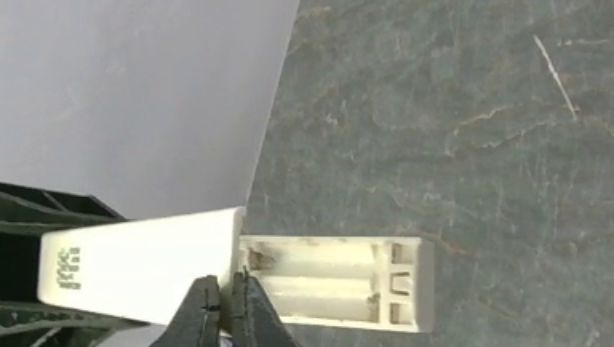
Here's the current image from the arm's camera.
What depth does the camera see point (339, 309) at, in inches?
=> 8.4in.
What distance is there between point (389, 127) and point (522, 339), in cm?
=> 21.8cm.
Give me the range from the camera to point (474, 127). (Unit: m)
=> 0.507m.
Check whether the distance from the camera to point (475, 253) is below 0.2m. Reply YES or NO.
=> NO.
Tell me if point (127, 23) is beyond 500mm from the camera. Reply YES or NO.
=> YES.
